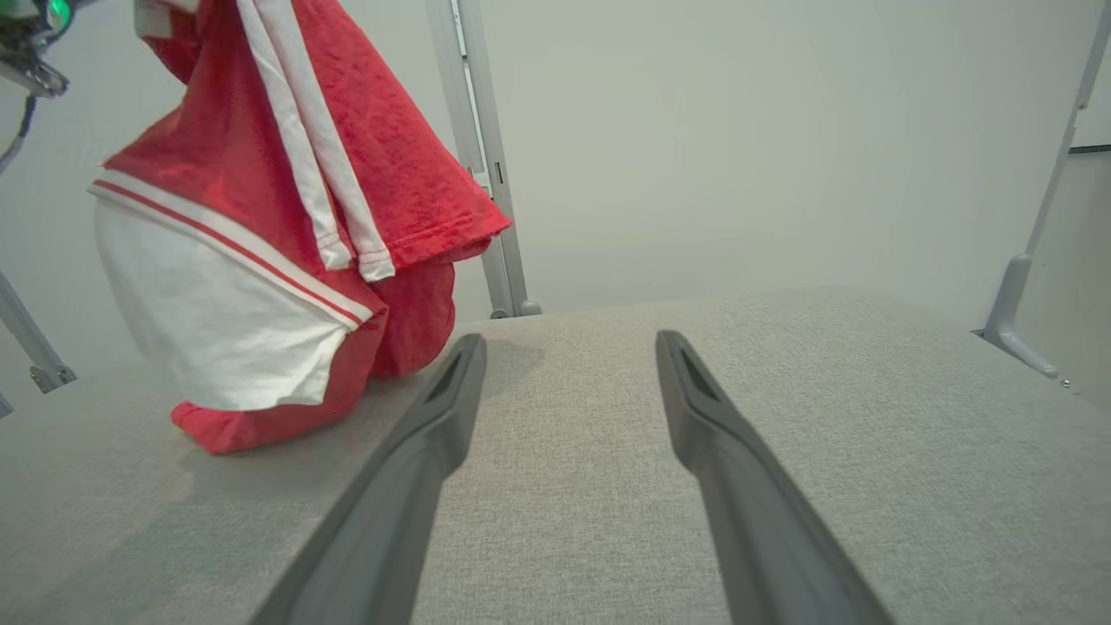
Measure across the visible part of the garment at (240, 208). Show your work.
True size ≈ 20.0 cm
Endpoints: (112, 287), (412, 103)
Apparent size = √((412 − 112)² + (287 − 103)²) = 352 px
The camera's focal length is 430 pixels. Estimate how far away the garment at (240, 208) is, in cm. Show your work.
Depth = focal length × true size ÷ apparent size = 430 × 20.0 ÷ 352 = 24.4 cm
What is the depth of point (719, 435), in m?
0.077
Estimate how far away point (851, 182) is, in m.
0.735
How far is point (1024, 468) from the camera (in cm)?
23.9
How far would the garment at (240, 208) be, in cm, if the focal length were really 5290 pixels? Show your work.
Depth = focal length × true size ÷ apparent size = 5290 × 20.0 ÷ 352 = 300.6 cm
